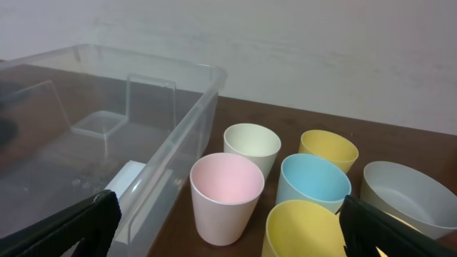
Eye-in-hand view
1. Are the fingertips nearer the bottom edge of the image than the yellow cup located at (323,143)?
yes
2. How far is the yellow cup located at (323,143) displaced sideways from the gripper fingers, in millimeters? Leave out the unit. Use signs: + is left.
-145
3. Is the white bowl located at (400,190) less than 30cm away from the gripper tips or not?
no
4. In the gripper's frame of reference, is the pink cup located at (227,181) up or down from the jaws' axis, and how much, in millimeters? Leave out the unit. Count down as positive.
107
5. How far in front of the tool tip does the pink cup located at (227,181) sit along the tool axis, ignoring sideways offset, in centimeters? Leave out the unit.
15.9
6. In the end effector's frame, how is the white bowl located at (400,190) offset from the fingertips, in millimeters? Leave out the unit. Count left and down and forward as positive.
-276, 171, 221
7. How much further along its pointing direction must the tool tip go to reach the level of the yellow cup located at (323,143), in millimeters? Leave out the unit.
239
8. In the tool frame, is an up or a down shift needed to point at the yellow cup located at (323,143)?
down
